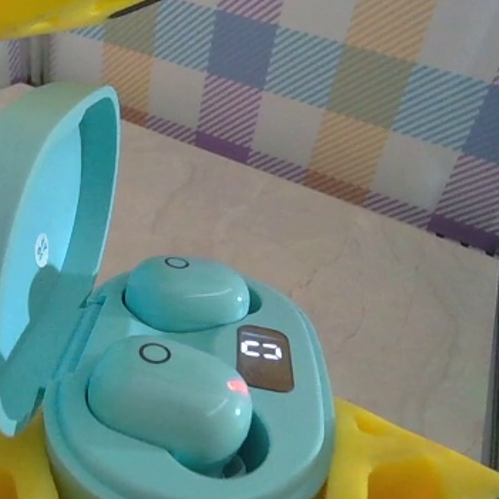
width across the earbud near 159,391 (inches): 0.5
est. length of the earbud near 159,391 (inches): 0.8
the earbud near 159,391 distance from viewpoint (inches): 2.6
